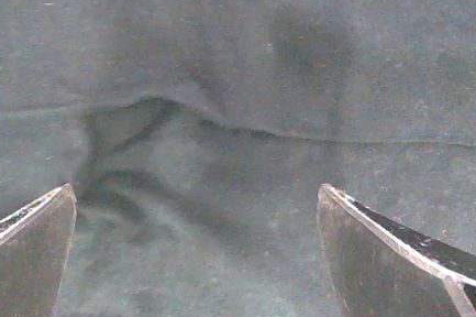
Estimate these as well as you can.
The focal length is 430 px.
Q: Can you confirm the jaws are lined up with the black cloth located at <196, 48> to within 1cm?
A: Nope
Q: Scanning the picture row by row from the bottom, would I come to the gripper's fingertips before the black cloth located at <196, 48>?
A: Yep
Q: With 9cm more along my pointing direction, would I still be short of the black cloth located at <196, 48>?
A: Nope
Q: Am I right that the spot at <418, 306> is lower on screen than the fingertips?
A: Yep
